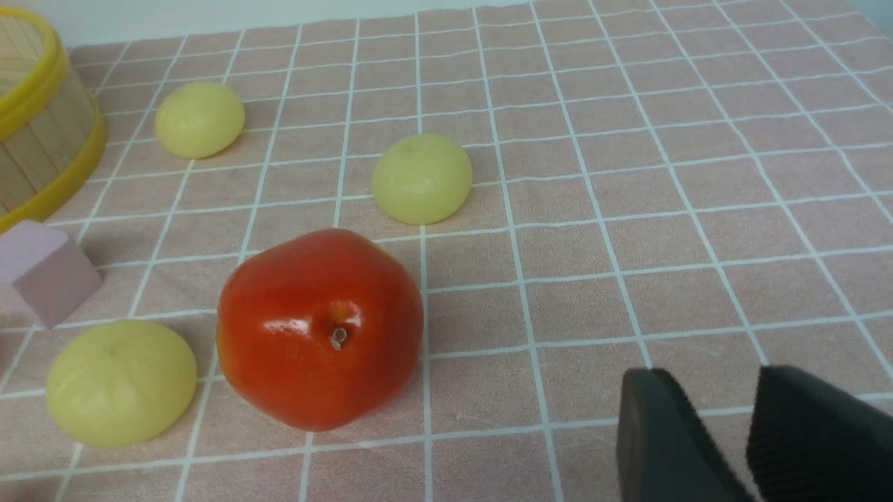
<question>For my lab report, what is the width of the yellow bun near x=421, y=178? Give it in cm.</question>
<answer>Just about 5.3 centimeters.</answer>
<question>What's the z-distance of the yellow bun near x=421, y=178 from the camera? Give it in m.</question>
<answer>0.320 meters.</answer>
